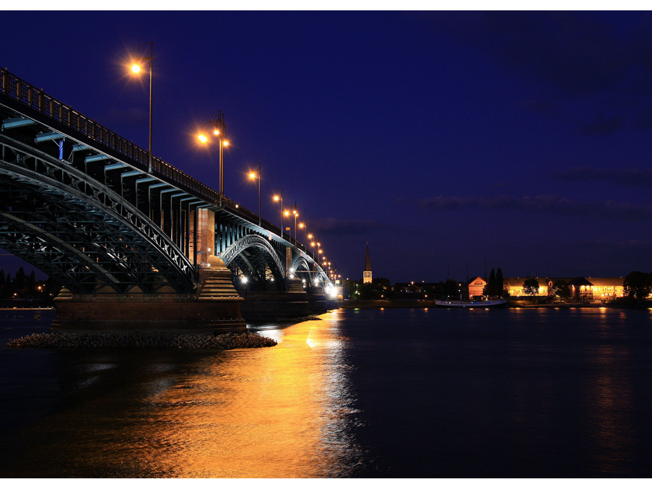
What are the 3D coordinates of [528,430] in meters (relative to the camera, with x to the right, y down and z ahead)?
(5.52, 5.09, 16.22)

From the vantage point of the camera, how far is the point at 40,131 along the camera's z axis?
2686cm

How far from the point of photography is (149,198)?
37.4 meters

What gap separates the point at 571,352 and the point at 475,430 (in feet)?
92.5

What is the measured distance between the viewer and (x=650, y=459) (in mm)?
13657

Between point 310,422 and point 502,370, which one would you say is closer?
point 310,422

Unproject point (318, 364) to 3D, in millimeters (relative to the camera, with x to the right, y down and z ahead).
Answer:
(-431, 6438, 31684)

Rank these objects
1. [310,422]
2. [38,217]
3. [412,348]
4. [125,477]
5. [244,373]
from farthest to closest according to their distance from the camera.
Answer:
[412,348], [38,217], [244,373], [310,422], [125,477]

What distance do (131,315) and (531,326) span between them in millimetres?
52910

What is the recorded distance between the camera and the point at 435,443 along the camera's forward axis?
14.7 meters

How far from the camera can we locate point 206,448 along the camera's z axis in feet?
44.9

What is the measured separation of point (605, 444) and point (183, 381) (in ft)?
53.0

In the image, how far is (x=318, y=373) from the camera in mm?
28107

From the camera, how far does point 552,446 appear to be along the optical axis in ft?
48.0

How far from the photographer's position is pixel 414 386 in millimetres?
24423

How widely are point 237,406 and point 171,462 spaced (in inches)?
264

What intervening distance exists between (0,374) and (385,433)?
821 inches

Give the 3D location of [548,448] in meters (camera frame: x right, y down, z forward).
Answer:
(5.36, 4.93, 14.33)

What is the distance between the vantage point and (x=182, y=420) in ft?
55.1

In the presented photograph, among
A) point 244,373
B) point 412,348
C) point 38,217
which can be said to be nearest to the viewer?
point 244,373

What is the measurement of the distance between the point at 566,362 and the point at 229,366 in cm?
1974

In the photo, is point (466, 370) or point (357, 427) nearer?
point (357, 427)

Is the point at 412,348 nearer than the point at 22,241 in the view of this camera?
No
